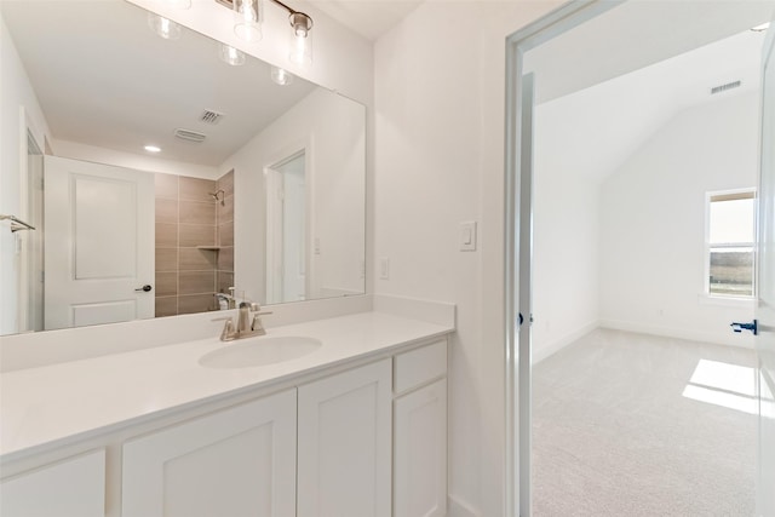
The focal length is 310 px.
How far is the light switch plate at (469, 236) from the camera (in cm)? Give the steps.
Edges: (468, 221), (468, 251)
Actual span ≈ 12.8 cm
Span in the image = 251 - 221 = 30 px
Distance = focal length * actual span / span in the image = 310 * 12.8 / 30 = 132.3 cm
